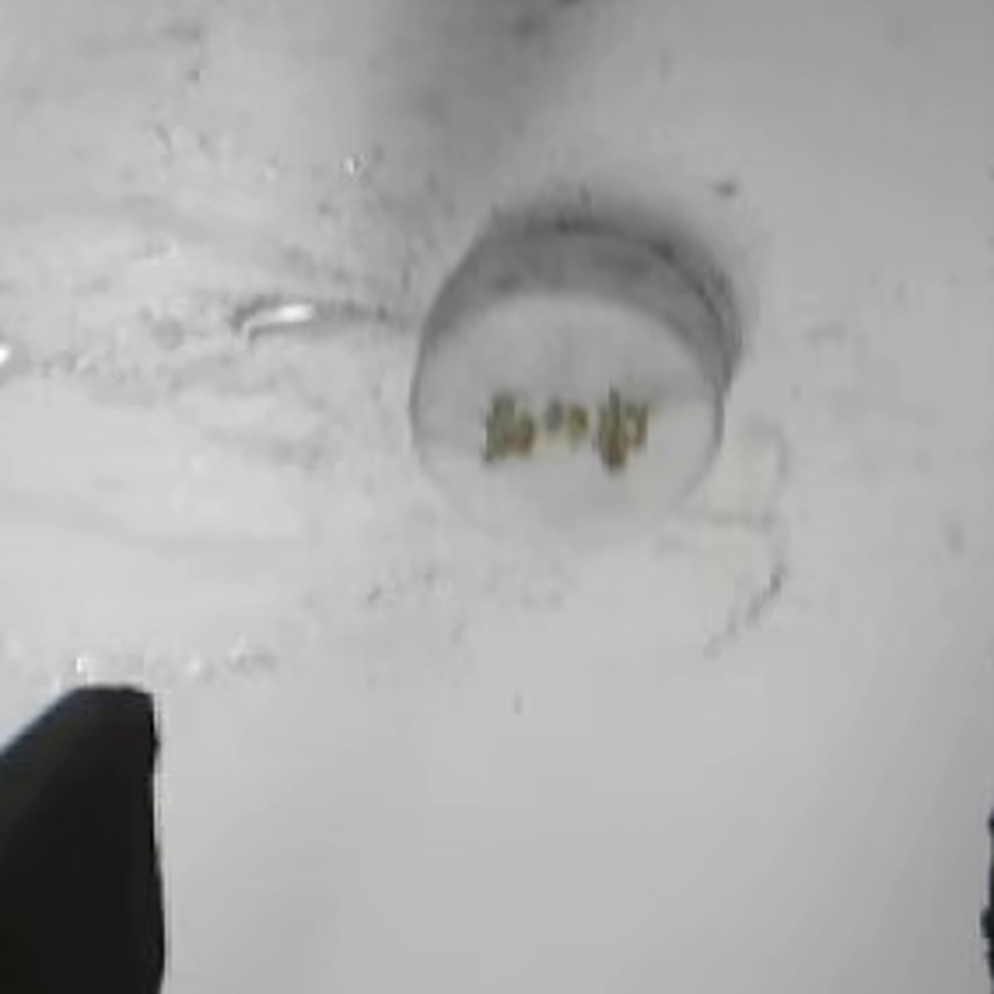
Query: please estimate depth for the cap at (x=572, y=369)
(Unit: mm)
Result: Looking through the camera, the cap at (x=572, y=369) is about 156 mm away.
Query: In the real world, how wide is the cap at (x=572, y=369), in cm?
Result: To grasp the cap at (x=572, y=369), the gripper must open about 2.9 cm.
